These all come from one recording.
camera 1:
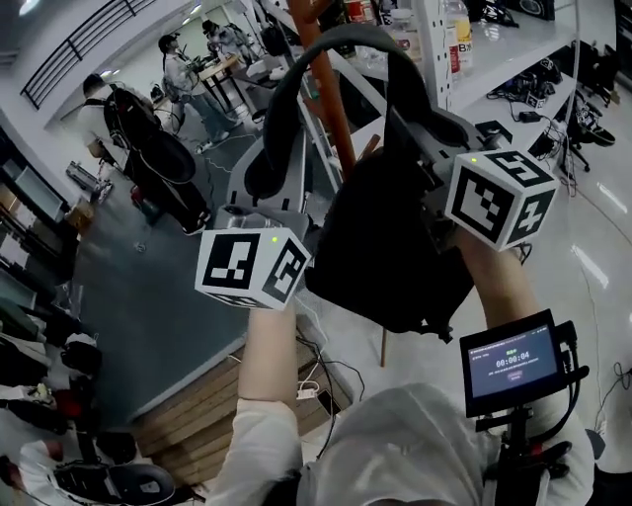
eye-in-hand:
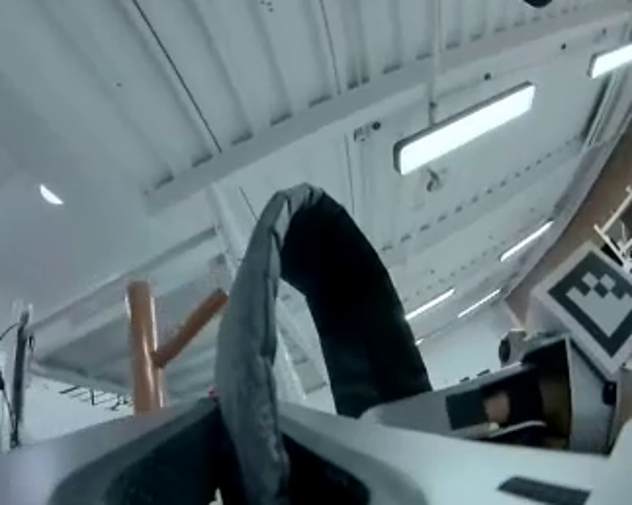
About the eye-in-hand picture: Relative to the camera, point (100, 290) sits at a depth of 47.0 cm.
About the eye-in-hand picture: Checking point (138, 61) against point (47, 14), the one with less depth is point (47, 14).
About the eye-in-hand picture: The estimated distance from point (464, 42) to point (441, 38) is 24.1 cm.
